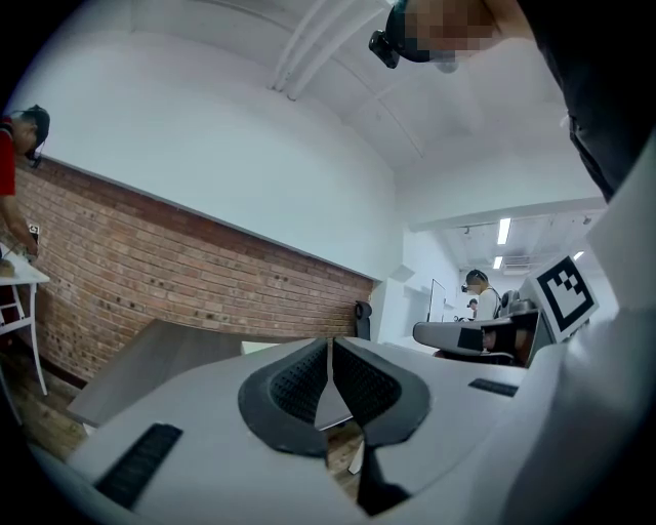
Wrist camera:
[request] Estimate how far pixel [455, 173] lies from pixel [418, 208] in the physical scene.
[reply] 0.63 m
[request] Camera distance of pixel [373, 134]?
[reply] 1.63 m
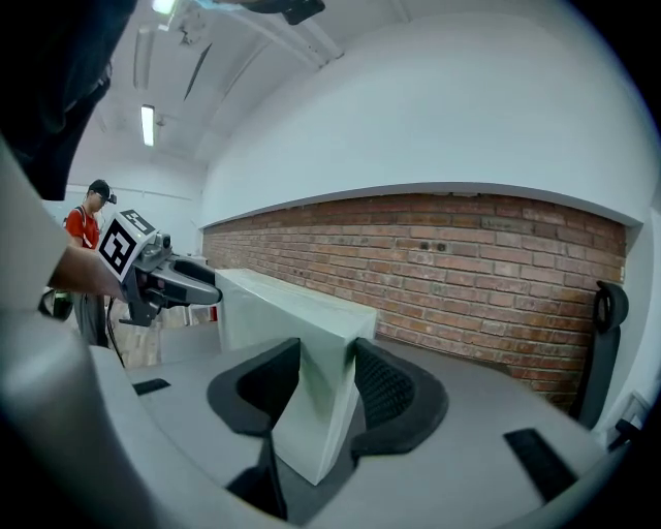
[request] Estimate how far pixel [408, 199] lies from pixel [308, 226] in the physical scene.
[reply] 0.63 m
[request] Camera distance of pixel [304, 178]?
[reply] 0.86 m
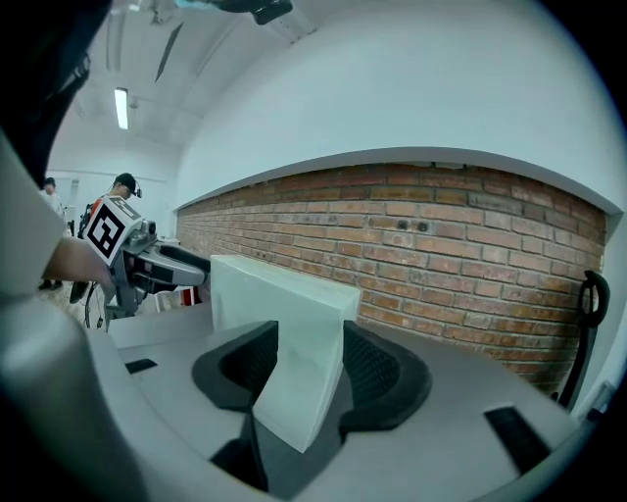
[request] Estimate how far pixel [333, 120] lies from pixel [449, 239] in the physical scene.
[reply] 0.61 m
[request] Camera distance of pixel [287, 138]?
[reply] 0.60 m
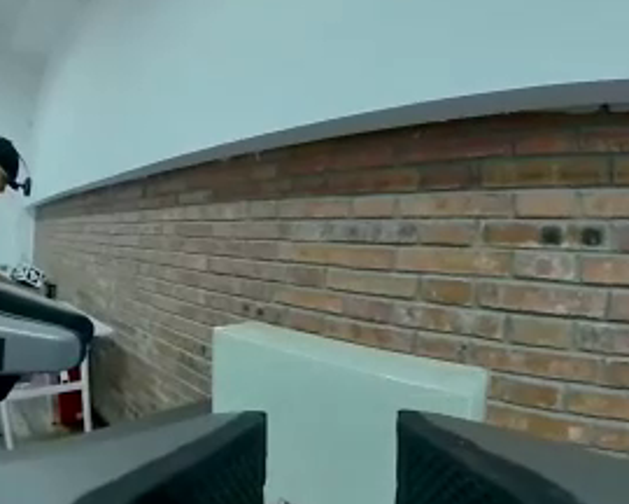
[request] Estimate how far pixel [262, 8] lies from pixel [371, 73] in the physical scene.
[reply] 0.47 m
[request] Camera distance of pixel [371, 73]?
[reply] 0.64 m
